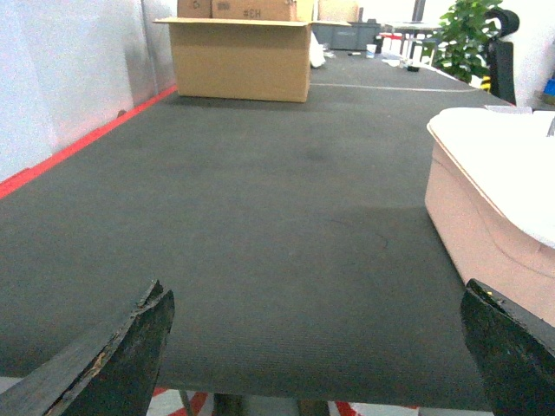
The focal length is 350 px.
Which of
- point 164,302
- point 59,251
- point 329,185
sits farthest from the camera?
point 329,185

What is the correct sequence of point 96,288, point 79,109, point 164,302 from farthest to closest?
point 79,109, point 96,288, point 164,302

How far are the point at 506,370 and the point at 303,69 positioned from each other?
118.1 centimetres

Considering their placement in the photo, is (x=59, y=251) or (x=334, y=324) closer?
(x=334, y=324)

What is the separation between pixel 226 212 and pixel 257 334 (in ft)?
0.809

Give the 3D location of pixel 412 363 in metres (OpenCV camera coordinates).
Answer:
(0.124, 0.145, 0.341)

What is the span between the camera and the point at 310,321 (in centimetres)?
37.3

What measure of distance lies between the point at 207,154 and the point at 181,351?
516mm

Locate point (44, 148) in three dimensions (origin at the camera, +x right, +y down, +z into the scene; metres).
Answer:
(-0.520, -0.145, 0.747)

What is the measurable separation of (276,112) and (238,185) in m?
0.518

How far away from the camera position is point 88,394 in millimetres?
64

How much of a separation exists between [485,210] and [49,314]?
0.469m

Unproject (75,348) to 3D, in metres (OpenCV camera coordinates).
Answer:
(-0.043, 0.027, 0.071)

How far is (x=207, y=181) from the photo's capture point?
65.7cm

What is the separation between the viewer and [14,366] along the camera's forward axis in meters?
0.336

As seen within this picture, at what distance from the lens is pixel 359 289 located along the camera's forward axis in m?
0.415

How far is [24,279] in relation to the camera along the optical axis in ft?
1.361

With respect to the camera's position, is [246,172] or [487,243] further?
[246,172]

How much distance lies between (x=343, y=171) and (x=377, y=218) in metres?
0.188

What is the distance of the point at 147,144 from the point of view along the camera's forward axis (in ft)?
2.696

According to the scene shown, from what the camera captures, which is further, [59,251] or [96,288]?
[59,251]

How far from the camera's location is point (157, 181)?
2.139 ft

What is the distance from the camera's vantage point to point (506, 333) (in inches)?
3.17
